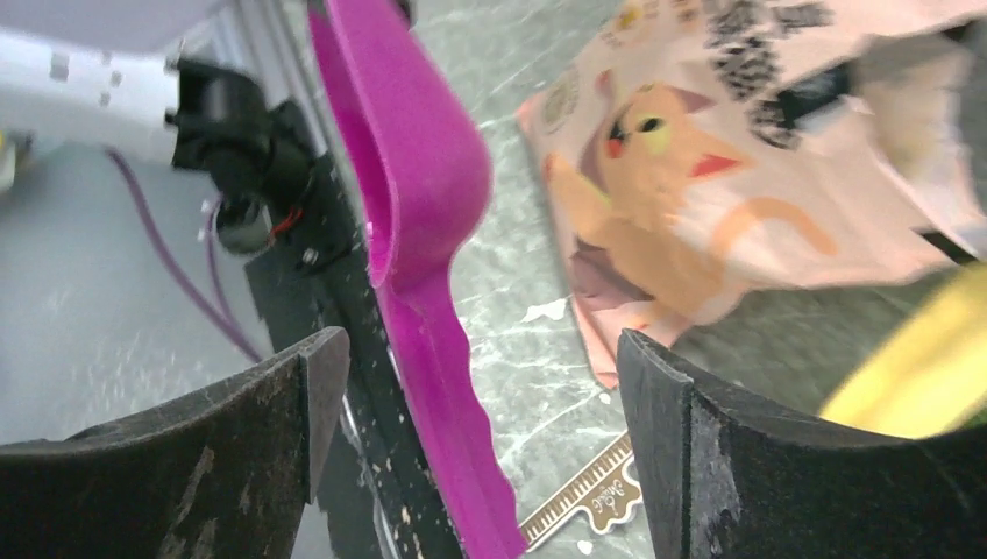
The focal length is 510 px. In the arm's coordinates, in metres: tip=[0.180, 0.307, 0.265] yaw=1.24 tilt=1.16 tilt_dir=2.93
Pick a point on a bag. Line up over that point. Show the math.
Bag: at (741, 133)
Where the gripper would land: (590, 390)
Error right in the picture ≈ 0.101 m
Error up in the picture ≈ 0.120 m
Picture right, in the arm's axes = (cos(yaw), sin(yaw)) = (cos(1.24), sin(1.24)) = (0.325, 0.946)
Picture up, in the arm's axes = (-sin(yaw), cos(yaw)) = (-0.946, 0.325)
Move = error right * picture right + error up * picture up = 0.101 * (0.325, 0.946) + 0.120 * (-0.946, 0.325) = (-0.081, 0.135) m
New position = tip + move = (0.180, 0.307) + (-0.081, 0.135) = (0.099, 0.442) m
Distance to move = sqrt((-0.081)^2 + 0.135^2) = 0.157 m
Lined up already (within 0.02 m)? 0.157 >= 0.02, so no
